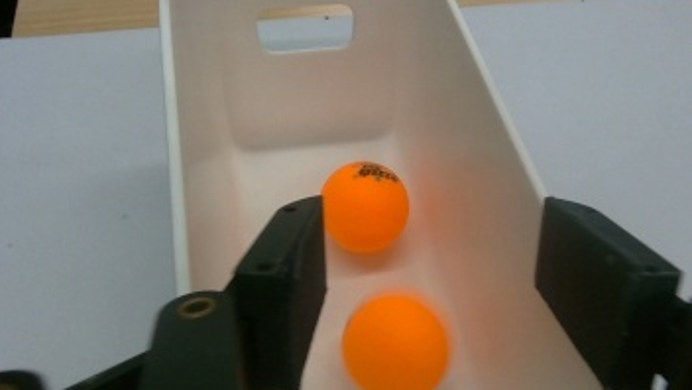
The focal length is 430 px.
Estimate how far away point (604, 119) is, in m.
0.27
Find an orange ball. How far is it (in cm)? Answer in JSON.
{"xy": [364, 190], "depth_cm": 17.5}
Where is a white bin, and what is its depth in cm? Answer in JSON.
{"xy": [384, 101], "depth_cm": 21.9}
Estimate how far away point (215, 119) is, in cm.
19.6
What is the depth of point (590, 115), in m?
0.27
